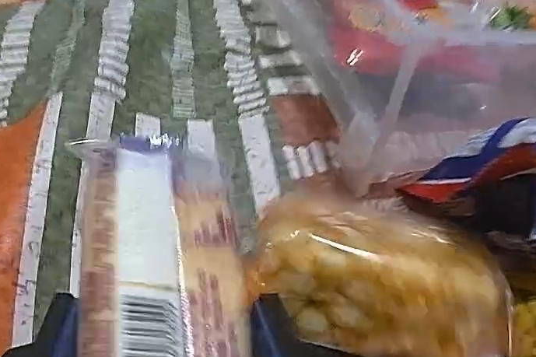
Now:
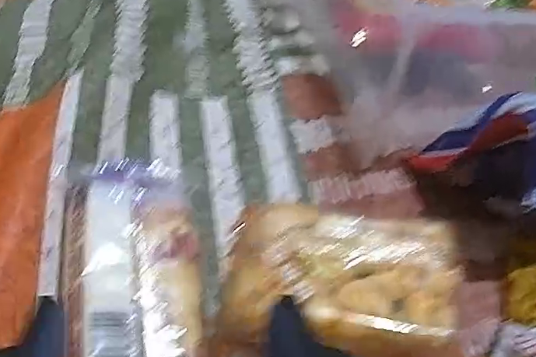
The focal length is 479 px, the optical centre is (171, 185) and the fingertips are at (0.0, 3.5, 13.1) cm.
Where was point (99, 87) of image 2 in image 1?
[82, 106]
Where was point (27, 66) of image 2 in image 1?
[8, 81]
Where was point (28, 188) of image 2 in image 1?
[6, 215]
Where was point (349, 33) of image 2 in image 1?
[344, 51]
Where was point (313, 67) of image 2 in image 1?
[306, 87]
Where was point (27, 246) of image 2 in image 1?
[3, 279]
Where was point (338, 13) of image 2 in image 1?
[332, 30]
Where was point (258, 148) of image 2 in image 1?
[248, 174]
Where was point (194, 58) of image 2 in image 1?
[180, 76]
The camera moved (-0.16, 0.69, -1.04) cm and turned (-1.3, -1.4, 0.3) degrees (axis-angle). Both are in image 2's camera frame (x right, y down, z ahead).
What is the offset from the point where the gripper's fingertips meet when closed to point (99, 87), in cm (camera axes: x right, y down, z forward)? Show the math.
In image 1: (82, 106)
Lens distortion: small
With the camera's turn undone = (82, 106) rotated by (1.3, 1.4, -0.3) degrees = (93, 96)
Shift in y = 96 − 87 = 9 px, too small to triangulate
Depth ≈ 20.7 cm
Right of the camera = (x − centre x) × depth ÷ focal length = (99 − 171) × 20.7 ÷ 479 = -3.1 cm
Down from the camera = (y − centre y) × depth ÷ focal length = (87 − 185) × 20.7 ÷ 479 = -4.2 cm
Offset = (right, down, depth) − fingertips = (-3.1, -4.2, 20.7) − (0.0, 3.5, 13.1) = (-3.1, -7.7, 7.6) cm
Would closing now pinch that exact spot? no
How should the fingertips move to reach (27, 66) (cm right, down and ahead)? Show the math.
In image 1: (8, 81)
Lens distortion: too large to triangulate
Depth ≈ 24.3 cm
Right of the camera ≈ -7.7 cm
Down from the camera ≈ -6.4 cm
Offset = (right, down, depth) − fingertips = (-7.7, -6.4, 24.3) − (0.0, 3.5, 13.1) = (-7.7, -9.9, 11.2) cm
Would closing now pinch that exact spot? no
